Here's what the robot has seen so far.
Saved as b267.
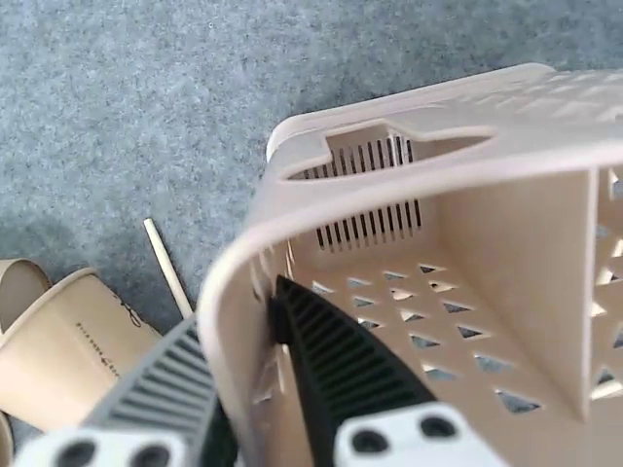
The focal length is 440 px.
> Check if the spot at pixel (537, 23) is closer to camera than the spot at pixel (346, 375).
No
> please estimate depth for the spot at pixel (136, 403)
8.1 centimetres
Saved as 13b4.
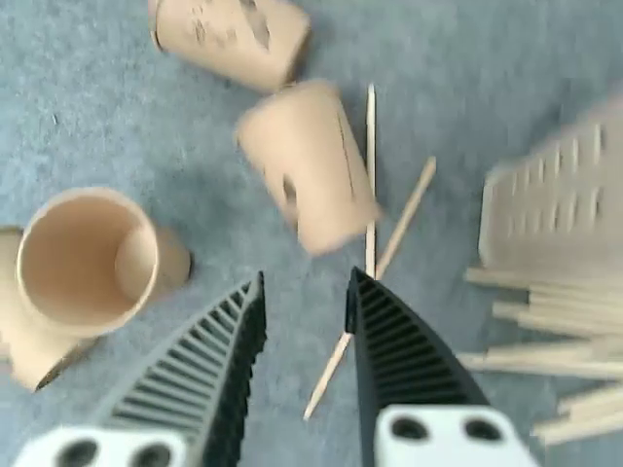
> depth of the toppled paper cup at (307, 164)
25.0 centimetres
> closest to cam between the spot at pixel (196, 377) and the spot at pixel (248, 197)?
The spot at pixel (196, 377)
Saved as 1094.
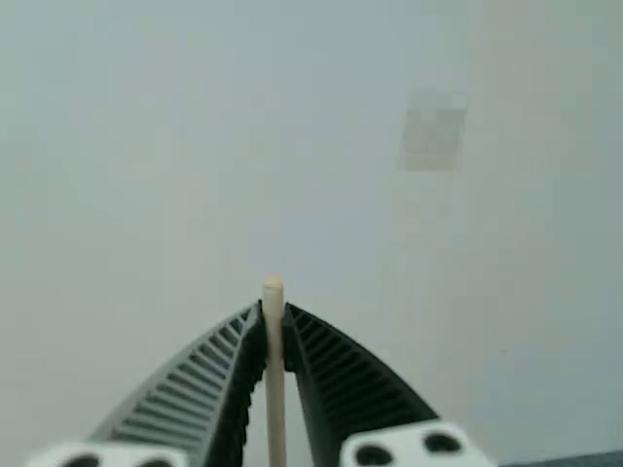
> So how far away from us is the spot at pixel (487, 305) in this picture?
45.5 centimetres
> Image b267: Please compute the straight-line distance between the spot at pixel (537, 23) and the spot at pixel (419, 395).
23.1 centimetres
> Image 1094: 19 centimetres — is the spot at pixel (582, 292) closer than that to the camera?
No
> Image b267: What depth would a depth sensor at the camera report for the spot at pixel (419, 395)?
8.3 centimetres
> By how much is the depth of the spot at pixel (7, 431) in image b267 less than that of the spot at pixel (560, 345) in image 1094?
23.3 centimetres
